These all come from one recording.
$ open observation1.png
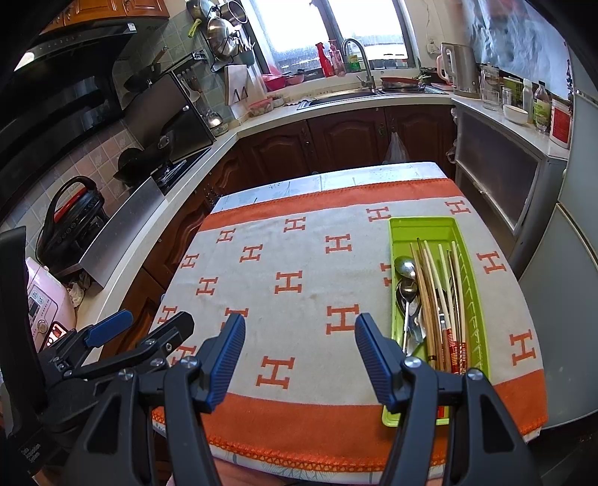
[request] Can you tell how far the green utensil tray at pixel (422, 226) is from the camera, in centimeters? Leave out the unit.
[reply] 33.4
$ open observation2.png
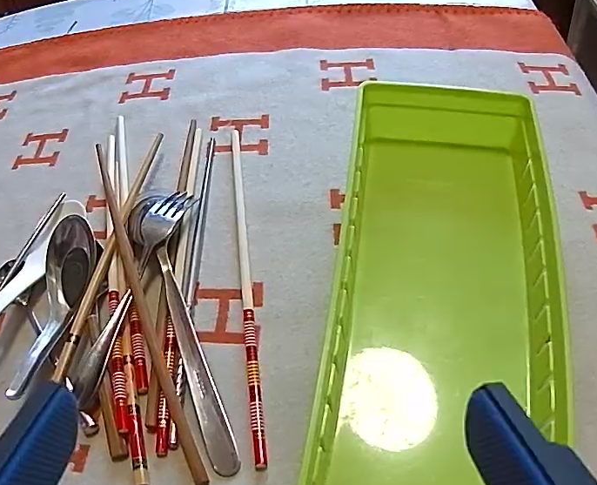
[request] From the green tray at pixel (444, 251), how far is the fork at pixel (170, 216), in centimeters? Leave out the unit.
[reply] 17.1
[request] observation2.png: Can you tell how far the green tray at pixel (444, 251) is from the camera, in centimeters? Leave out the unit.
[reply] 31.2
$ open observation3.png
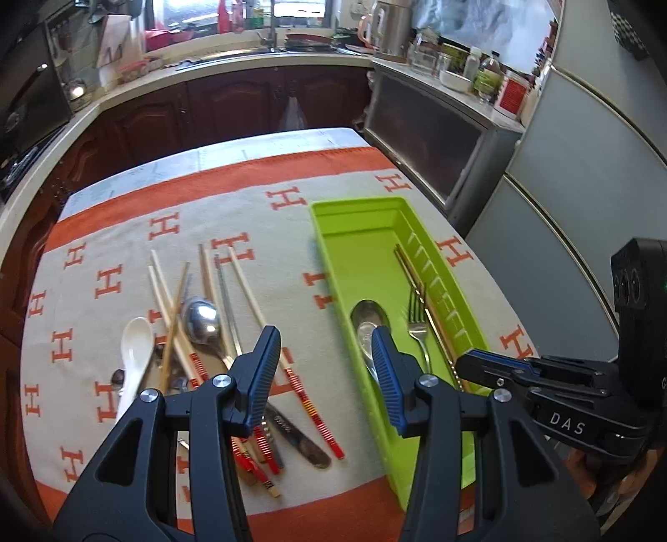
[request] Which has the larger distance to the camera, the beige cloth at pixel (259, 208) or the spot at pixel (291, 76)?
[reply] spot at pixel (291, 76)
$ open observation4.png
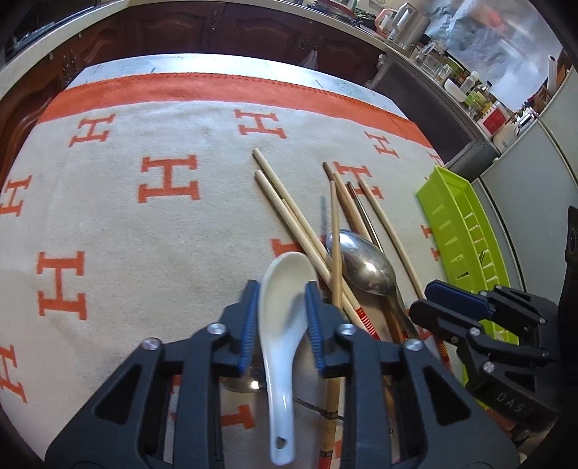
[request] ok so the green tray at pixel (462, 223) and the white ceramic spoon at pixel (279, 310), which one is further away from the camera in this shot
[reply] green tray
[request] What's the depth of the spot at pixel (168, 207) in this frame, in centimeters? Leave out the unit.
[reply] 13.3
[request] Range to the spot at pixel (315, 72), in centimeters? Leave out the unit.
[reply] 34.9
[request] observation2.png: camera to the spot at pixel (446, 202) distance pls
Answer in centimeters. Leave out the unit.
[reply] 33.4
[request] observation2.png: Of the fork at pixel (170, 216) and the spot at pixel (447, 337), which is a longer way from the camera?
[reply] fork at pixel (170, 216)
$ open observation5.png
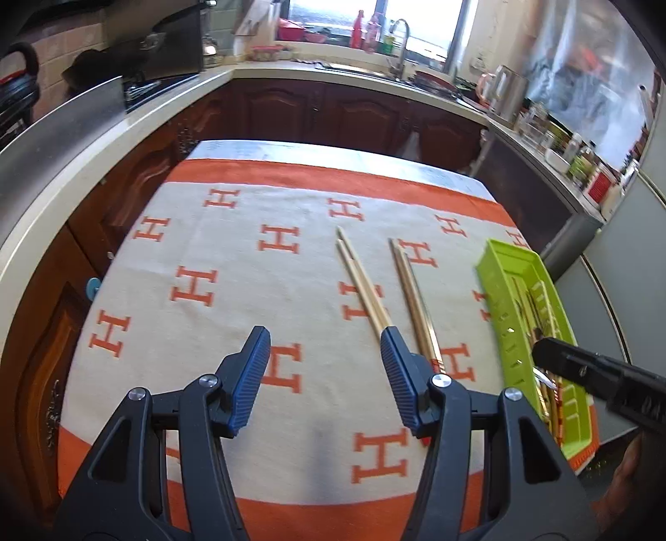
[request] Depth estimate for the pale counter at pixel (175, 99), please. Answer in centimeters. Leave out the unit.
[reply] 38.7
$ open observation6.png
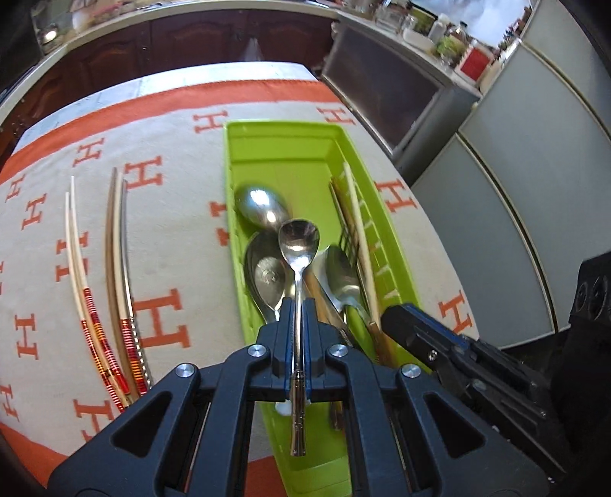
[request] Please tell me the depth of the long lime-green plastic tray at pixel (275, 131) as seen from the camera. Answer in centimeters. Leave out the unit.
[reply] 20.6
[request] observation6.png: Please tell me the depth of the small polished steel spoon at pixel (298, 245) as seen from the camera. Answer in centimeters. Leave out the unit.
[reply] 14.5
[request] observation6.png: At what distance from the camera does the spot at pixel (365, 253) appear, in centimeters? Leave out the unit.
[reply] 17.2
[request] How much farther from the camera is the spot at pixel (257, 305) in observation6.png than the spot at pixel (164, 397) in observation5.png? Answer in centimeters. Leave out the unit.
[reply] 9.1
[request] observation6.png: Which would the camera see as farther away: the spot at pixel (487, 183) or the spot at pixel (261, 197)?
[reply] spot at pixel (487, 183)
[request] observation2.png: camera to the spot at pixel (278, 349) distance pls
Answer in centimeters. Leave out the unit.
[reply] 28.7
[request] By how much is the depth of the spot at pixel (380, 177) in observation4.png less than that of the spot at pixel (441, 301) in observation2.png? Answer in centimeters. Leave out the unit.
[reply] 6.4
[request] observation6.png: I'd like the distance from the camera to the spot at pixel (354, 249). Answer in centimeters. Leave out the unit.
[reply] 17.7
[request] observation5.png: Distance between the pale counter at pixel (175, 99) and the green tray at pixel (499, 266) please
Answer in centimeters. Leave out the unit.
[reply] 64.2
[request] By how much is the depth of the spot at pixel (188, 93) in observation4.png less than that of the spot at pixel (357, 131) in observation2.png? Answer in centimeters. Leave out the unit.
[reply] 11.5
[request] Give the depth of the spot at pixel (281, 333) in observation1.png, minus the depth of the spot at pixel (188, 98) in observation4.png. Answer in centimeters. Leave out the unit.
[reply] 12.1
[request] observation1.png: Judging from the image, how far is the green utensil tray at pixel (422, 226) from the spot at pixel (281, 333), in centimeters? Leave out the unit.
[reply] 27.9
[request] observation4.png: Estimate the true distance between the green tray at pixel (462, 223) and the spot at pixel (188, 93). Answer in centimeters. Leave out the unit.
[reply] 32.4
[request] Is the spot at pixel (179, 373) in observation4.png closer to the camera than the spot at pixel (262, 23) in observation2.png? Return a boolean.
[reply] True
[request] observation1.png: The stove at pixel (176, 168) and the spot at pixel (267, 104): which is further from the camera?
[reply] spot at pixel (267, 104)
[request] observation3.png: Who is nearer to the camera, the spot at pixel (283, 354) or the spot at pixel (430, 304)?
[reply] spot at pixel (283, 354)
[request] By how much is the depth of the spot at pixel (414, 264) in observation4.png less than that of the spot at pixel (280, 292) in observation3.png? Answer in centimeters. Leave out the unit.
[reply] 7.0
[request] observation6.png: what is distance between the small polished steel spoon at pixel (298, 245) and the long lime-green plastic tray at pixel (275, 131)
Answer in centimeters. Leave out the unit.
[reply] 12.4
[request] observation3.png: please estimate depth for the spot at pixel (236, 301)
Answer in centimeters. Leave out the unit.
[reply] 24.1
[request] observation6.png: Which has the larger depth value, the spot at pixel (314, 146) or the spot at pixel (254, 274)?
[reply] spot at pixel (314, 146)
